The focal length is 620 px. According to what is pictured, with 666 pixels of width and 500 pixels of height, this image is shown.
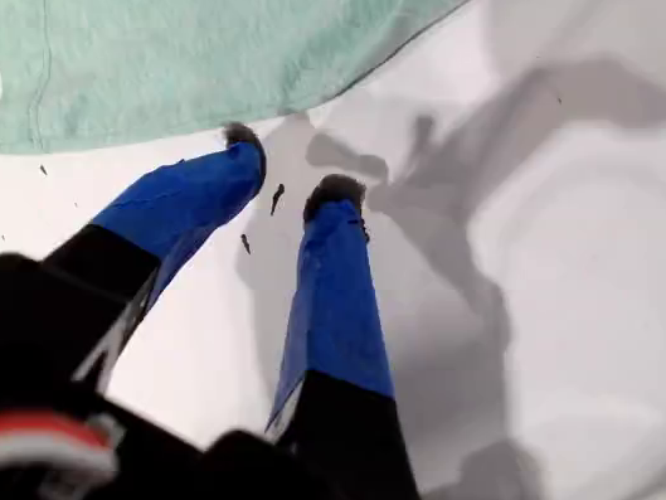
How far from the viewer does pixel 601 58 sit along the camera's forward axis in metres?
0.15

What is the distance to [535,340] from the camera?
17.0cm

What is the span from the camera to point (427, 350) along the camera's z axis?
0.604 ft

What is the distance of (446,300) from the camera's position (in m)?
0.18

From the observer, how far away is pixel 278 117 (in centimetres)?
18.8

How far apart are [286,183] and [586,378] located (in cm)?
10.2

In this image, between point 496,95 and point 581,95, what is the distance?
0.02 m

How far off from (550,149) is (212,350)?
0.438 feet

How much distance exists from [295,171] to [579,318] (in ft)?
0.30

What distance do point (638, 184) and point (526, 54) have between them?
0.134 ft

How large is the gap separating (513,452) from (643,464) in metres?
0.03

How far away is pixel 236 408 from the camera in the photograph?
225mm

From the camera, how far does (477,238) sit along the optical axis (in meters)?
0.17

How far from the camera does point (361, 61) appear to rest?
17.0cm

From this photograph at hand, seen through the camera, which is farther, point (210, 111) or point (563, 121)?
point (210, 111)

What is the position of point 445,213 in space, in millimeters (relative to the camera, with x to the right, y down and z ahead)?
(31, -10, 172)

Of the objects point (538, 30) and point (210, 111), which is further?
point (210, 111)

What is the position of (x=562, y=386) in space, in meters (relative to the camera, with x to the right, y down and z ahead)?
(0.062, 0.037, 0.170)

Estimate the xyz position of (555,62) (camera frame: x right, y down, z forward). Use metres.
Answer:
(0.053, -0.045, 0.151)

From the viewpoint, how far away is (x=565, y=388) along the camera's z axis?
0.555ft
